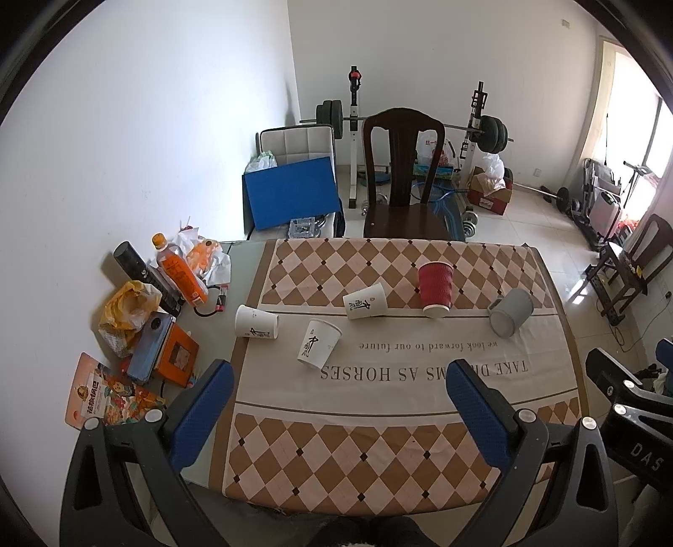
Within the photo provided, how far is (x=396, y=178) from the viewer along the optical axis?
125.5 centimetres

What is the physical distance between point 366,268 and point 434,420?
1.341ft

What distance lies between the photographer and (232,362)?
1.743ft

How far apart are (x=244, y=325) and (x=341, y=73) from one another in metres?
2.16

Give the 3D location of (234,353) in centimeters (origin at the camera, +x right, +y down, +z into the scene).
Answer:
(-23.6, 15.6, 54.5)

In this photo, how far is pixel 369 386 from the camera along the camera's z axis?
491mm

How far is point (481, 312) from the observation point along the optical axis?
1.878 ft

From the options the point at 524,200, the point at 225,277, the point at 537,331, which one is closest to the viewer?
the point at 537,331

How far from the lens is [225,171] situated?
92.6 cm

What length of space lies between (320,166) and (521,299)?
1.05 meters

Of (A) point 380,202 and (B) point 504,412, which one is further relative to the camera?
(A) point 380,202

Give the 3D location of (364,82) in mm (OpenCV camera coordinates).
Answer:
(224, -1674, 1645)

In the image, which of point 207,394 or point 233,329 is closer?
point 207,394

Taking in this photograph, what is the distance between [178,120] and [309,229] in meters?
0.77

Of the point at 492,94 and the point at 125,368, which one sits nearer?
the point at 125,368

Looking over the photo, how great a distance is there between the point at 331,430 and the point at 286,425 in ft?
0.29

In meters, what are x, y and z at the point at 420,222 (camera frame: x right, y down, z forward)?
(0.439, -0.333, 1.300)

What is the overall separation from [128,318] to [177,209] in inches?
15.14

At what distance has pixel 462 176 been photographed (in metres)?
1.97

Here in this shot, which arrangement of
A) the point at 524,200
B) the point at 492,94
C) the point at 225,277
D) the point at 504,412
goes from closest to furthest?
the point at 504,412
the point at 225,277
the point at 492,94
the point at 524,200

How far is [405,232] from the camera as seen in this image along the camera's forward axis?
1.25 metres

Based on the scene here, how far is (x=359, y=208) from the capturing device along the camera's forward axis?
2.02 meters

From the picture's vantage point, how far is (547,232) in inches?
70.61
